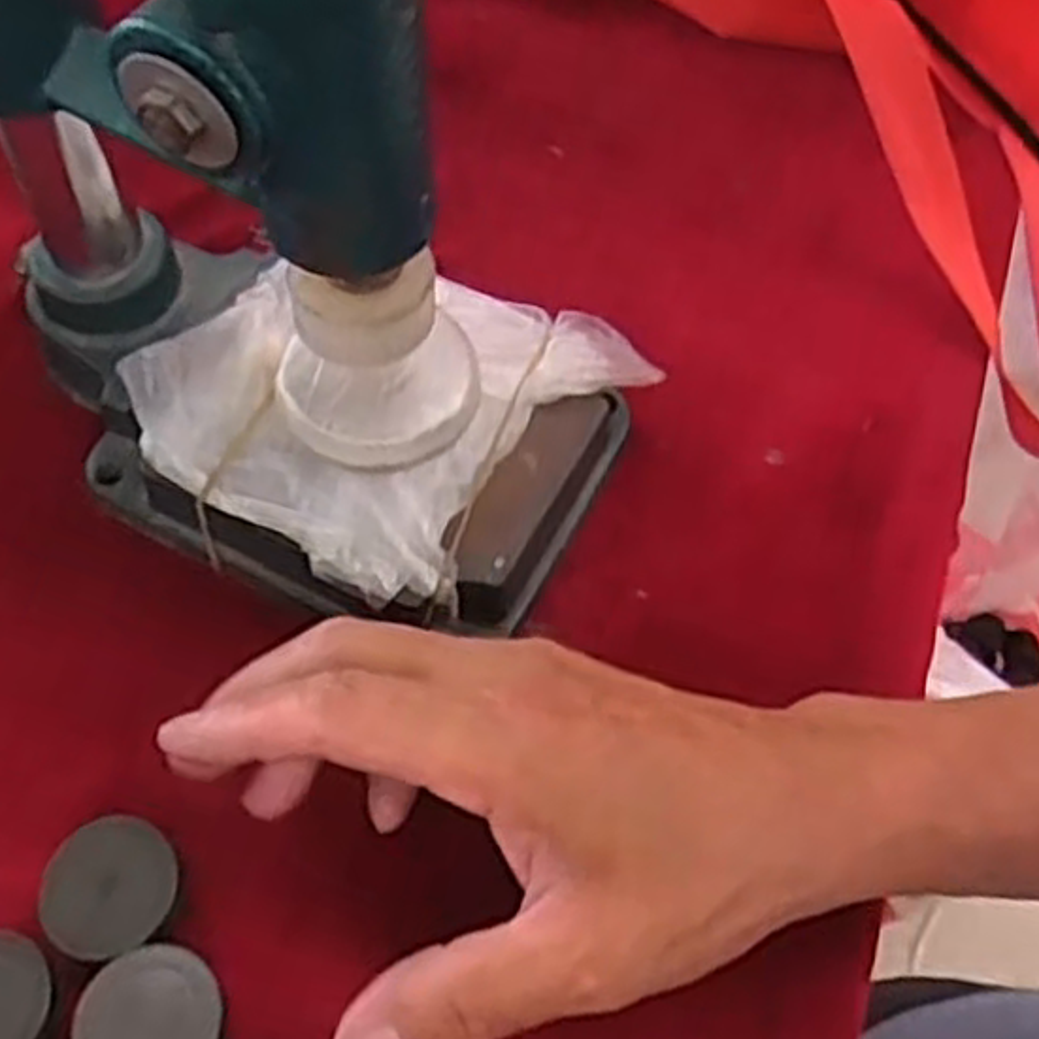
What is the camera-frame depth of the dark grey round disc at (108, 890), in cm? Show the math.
Edge pixels: (103, 816), (102, 964)
Real size parallel to the image plane ≈ 3.7 cm
Apparent size = √((103 − 102)² + (964 − 816)²) = 148 px
Focal length ≈ 1210 px
Distance from the camera = focal length × real size ÷ apparent size = 1210 × 3.7 ÷ 148 = 30.2 cm
